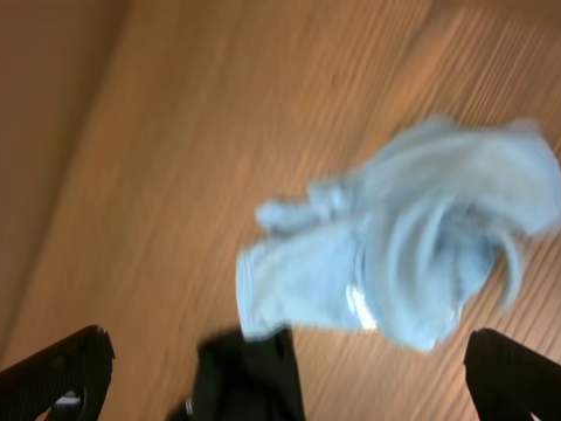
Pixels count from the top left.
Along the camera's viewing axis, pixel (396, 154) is 0.386 meters out.
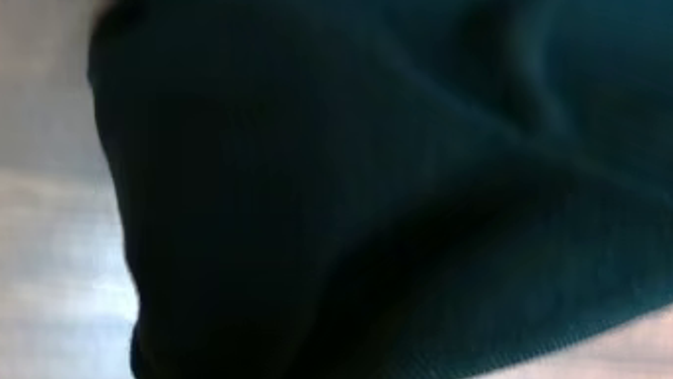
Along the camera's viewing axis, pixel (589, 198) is 0.265 meters out.
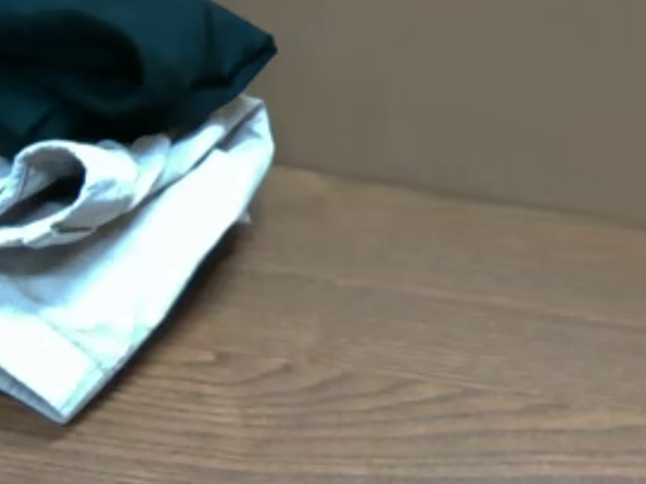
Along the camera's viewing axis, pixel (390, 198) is 0.605 meters out.
